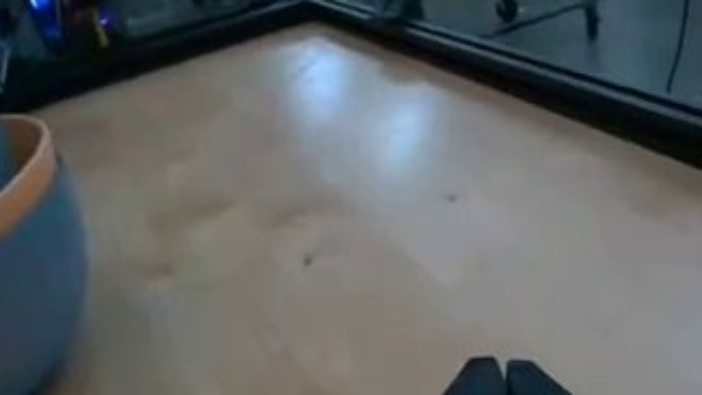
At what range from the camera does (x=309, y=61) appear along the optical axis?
0.573 metres

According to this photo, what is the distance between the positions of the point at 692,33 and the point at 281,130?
8.806 ft

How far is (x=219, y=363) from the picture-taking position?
248mm

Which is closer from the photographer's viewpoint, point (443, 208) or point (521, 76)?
point (443, 208)

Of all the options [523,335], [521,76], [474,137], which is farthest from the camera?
[521,76]

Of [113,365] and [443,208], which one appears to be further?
[443,208]

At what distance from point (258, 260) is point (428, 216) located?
0.249 feet

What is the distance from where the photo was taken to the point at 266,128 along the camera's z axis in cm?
46.0

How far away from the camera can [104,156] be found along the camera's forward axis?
1.596 feet

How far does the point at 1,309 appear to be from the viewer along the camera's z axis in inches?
9.02

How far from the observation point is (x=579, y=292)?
0.231 meters

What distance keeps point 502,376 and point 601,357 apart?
0.405ft

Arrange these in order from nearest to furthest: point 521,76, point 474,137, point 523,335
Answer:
point 523,335, point 474,137, point 521,76

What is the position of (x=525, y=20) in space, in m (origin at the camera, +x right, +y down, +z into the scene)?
(0.781, -0.782, 3.148)

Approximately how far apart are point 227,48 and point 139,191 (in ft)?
0.995

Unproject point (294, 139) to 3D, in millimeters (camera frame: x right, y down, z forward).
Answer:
(-32, -34, 428)

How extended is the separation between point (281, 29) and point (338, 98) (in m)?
0.255

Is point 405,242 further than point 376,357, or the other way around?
point 405,242

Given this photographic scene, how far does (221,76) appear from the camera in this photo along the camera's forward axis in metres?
0.602

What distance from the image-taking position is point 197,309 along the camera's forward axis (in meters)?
0.284

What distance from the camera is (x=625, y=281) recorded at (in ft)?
0.754

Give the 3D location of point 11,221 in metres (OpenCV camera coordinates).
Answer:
(-0.106, 0.008, 0.232)

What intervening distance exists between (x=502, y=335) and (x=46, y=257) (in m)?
0.155
